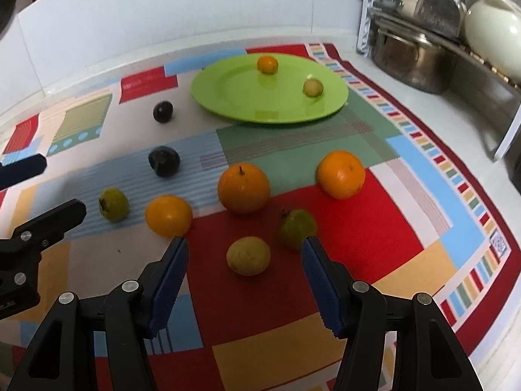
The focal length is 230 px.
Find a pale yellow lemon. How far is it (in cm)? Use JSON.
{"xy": [248, 255], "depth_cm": 13.9}
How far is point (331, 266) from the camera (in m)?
0.087
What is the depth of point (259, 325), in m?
0.127
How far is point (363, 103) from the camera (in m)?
0.297
